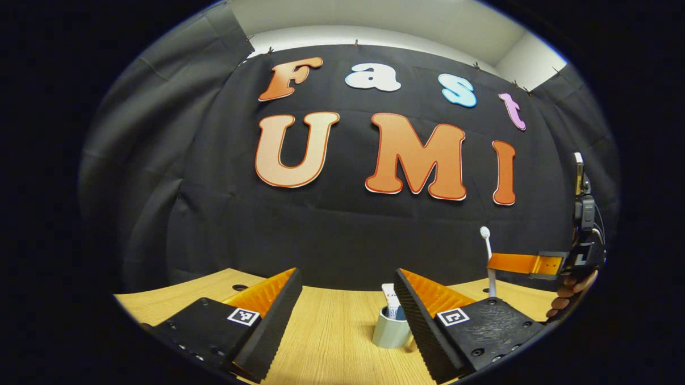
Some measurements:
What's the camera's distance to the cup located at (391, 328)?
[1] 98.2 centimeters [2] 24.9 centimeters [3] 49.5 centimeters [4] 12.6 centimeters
[2]
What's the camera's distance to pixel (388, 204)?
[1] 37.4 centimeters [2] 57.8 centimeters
[2]
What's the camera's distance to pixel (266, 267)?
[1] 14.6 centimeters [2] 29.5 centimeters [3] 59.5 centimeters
[3]
